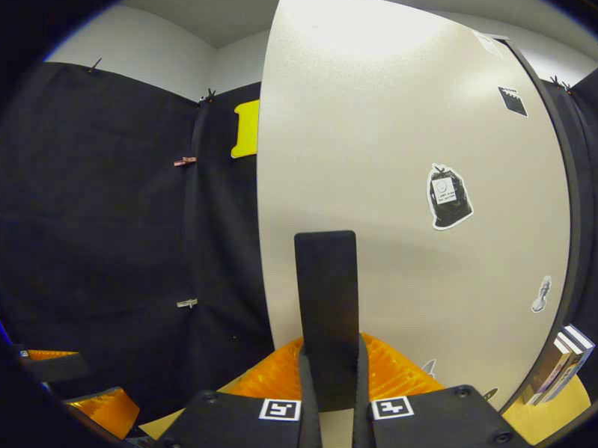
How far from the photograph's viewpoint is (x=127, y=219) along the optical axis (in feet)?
2.601

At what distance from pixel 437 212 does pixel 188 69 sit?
1.394 m

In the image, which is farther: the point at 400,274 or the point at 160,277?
the point at 160,277

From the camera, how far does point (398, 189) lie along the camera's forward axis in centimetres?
14.0

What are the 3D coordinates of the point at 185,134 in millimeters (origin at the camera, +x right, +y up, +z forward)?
(-504, 433, 896)

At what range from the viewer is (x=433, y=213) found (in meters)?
0.136

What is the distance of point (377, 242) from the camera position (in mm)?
141

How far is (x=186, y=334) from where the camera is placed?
835 millimetres

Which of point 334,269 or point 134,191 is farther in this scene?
point 134,191

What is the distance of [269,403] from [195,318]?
961 millimetres

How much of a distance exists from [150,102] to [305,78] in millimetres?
1069

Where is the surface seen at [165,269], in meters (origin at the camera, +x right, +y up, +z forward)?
(-0.536, -0.199, 0.834)

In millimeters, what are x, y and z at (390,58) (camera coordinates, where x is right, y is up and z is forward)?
(69, 158, 143)

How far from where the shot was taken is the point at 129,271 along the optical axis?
78.4 cm

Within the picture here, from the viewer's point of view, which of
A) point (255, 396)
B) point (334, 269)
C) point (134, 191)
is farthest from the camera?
point (134, 191)

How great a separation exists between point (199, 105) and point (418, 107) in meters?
1.142

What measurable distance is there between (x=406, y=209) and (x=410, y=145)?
0.164 ft

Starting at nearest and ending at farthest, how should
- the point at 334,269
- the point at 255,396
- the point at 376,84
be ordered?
the point at 255,396 → the point at 334,269 → the point at 376,84

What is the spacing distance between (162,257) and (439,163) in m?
0.969

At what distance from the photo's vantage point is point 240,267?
0.878m

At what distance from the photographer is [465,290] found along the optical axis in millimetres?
128

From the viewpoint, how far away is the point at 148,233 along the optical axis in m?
0.832

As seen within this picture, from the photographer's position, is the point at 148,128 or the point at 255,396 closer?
the point at 255,396
